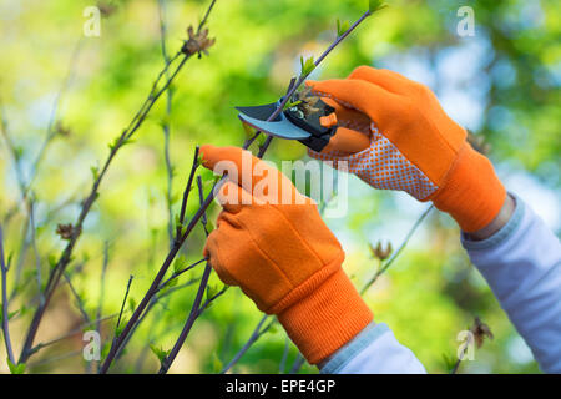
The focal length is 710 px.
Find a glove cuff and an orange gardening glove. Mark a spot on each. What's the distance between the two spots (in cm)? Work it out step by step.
Glove cuff: at (326, 317), depth ≈ 63.1 cm
Orange gardening glove: at (283, 256), depth ≈ 62.2 cm
Difference across the image ≈ 6.6 cm
Depth difference = 63.1 - 62.2 = 0.9 cm
Total distance = √(difference across the image² + depth difference²) = √(6.6² + 0.9²) = 6.7 cm
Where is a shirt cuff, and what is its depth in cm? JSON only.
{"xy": [354, 347], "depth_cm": 62.6}
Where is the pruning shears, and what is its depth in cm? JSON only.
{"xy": [293, 122], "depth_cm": 72.6}
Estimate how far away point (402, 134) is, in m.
0.780
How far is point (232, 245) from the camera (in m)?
0.609
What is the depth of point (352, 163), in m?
0.809
